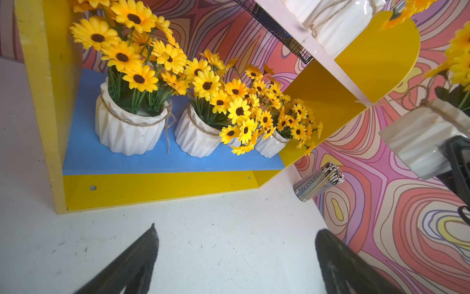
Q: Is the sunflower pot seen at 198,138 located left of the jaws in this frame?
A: yes
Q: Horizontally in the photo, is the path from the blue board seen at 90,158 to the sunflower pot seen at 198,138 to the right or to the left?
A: right
